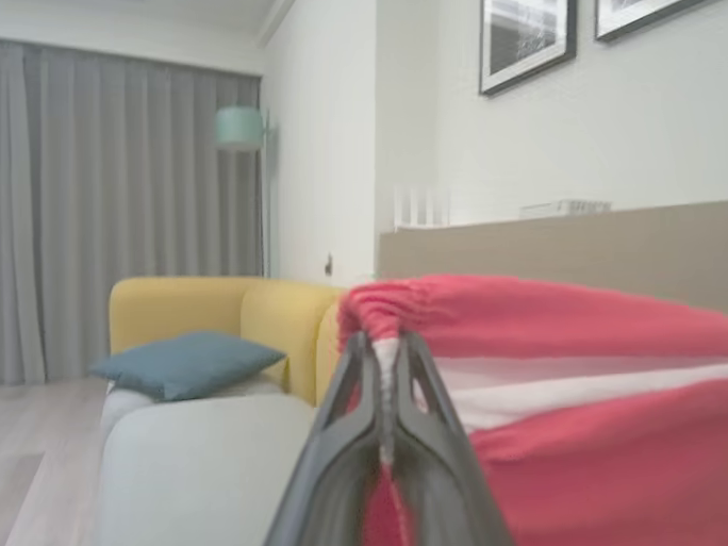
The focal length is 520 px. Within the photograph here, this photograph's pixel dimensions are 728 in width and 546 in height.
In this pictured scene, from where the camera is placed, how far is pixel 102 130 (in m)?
3.44

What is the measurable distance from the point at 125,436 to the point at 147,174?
2655 millimetres

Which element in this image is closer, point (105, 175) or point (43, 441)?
point (43, 441)

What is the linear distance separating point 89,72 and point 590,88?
320.2 cm

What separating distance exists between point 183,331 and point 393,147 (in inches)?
58.50

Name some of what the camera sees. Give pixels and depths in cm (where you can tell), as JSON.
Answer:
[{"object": "garment", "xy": [616, 451]}, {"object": "blue cushion", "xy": [186, 364], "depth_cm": 166.5}]

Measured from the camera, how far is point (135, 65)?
3.53 metres

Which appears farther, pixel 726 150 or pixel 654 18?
pixel 654 18

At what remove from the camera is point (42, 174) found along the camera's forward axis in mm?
3301

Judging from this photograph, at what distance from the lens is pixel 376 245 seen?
6.628ft

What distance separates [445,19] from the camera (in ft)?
6.87

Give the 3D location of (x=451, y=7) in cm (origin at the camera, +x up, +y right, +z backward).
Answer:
(102.5, 34.1, -205.0)

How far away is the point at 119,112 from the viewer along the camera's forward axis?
3.48 metres

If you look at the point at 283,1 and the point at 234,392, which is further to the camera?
the point at 283,1

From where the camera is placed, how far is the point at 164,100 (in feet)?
11.81

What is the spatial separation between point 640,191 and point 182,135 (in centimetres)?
314.7

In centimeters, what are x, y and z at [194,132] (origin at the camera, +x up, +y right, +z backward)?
(96.3, -116.4, -366.8)

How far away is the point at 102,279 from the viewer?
3440 millimetres
